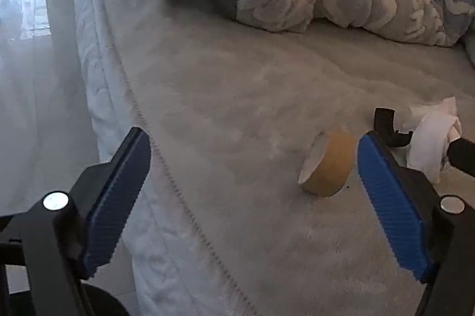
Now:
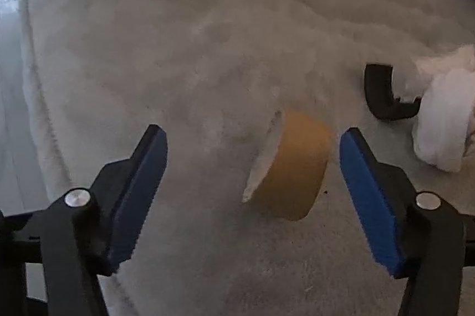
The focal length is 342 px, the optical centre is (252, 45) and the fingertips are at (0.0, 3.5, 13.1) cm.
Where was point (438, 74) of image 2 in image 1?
[425, 115]
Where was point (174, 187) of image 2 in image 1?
[249, 178]
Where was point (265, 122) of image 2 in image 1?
[309, 140]
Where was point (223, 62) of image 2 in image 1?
[279, 100]
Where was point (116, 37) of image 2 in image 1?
[200, 77]
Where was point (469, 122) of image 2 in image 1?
[443, 147]
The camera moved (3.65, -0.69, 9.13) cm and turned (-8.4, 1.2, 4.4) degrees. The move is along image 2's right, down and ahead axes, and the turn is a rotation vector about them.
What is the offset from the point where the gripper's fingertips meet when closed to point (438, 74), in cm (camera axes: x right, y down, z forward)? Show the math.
In image 1: (425, 115)
Lens distortion: too large to triangulate
Estimated depth ≈ 17.8 cm
Right of the camera ≈ 10.8 cm
Down from the camera ≈ 1.7 cm
Offset = (right, down, depth) - fingertips = (10.8, 1.7, 17.8) - (0.0, 3.5, 13.1) = (10.8, -1.8, 4.7) cm
Would the fingertips close on that exact spot? no
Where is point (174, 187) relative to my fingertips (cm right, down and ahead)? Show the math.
In image 1: (249, 178)
Lens distortion: too large to triangulate
Estimated depth ≈ 14.6 cm
Right of the camera ≈ -3.6 cm
Down from the camera ≈ 6.6 cm
Offset = (right, down, depth) - fingertips = (-3.6, 6.6, 14.6) - (0.0, 3.5, 13.1) = (-3.6, 3.1, 1.5) cm
Would the fingertips close on that exact spot? no
